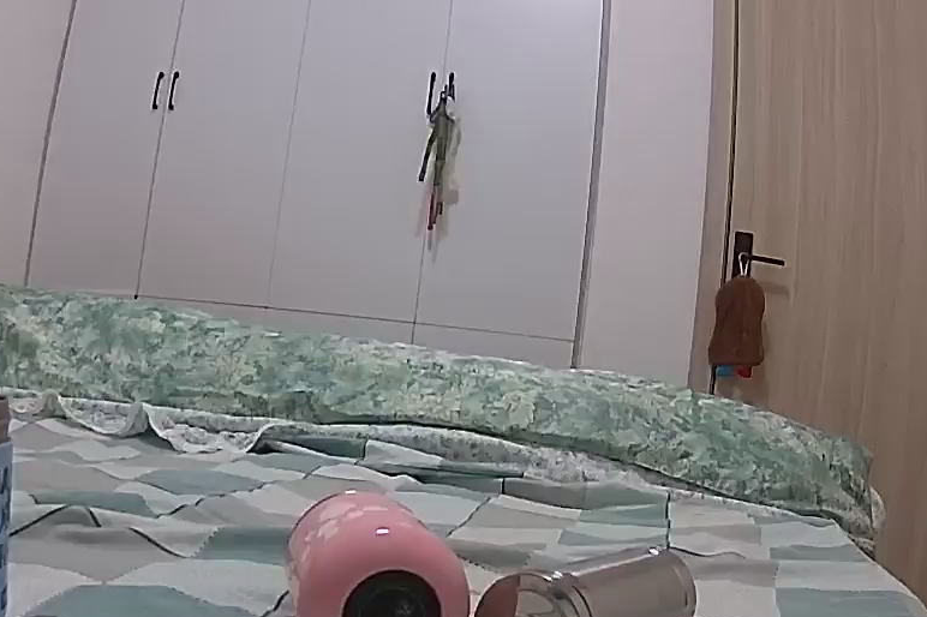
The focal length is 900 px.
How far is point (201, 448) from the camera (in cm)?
111.0
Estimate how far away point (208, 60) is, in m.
2.505
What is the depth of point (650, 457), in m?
1.069
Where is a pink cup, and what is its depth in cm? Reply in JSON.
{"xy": [378, 591], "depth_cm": 39.0}
